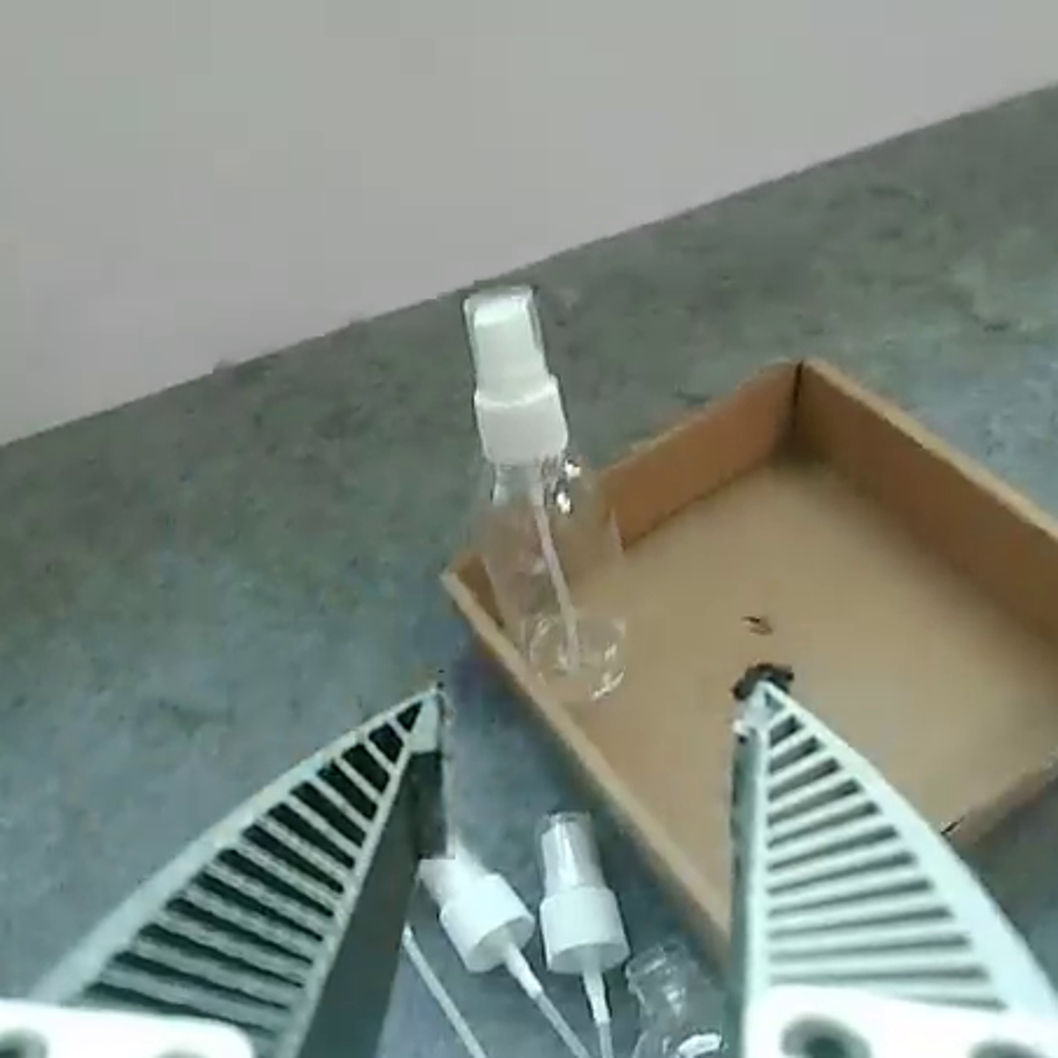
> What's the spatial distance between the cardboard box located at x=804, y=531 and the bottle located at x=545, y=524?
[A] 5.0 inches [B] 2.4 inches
A
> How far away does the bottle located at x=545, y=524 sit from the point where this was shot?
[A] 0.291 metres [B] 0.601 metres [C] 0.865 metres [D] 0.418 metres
A
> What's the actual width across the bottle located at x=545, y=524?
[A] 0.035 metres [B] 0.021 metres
A
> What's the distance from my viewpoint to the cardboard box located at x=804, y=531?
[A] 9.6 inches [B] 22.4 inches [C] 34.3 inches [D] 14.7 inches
D
